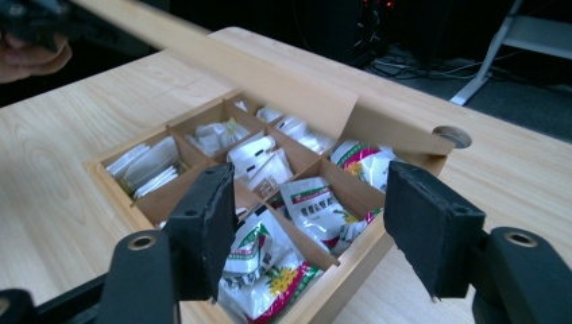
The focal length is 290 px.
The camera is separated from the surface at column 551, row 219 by 29.7 cm.
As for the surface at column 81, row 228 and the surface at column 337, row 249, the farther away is the surface at column 81, row 228.
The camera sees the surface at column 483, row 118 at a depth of 42.5 cm.
